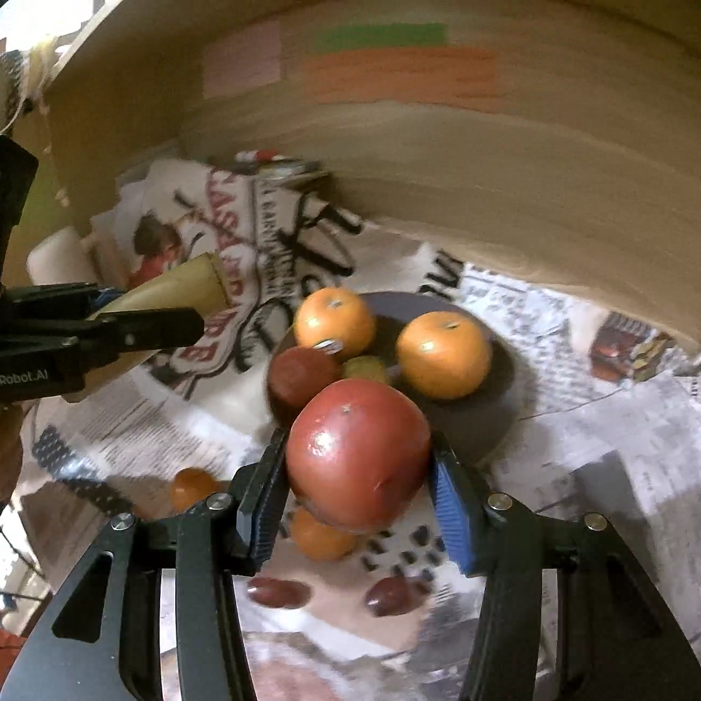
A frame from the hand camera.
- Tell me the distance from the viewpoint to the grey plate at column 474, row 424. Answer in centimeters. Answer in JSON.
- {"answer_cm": 21.9}
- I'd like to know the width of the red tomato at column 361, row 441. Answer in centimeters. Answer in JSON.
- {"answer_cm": 4.4}
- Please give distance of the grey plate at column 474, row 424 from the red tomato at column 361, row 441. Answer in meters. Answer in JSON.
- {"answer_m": 0.153}
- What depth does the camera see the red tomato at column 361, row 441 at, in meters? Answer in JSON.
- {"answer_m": 0.091}
